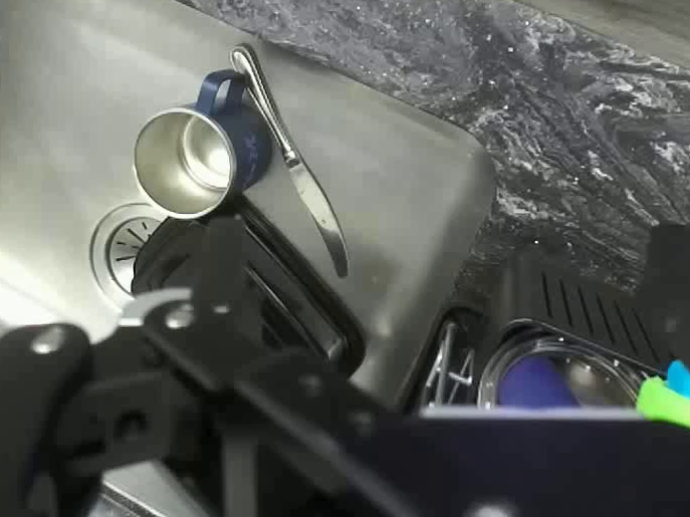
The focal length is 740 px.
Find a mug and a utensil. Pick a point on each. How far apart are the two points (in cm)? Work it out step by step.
Mug: pixel (191, 174), depth: about 65.8 cm
Utensil: pixel (245, 61), depth: about 65.0 cm
Gap in the image plane: about 11.1 cm
Depth gap = 65.8 - 65.0 = 0.8 cm
Straight-line distance = sqrt(gap in the image plane^2 + depth gap^2) = sqrt(11.1^2 + 0.8^2) = 11.1 cm
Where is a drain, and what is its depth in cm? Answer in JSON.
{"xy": [125, 229], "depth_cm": 72.1}
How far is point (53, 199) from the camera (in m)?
0.737
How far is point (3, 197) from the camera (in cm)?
75.2
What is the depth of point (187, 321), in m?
0.113
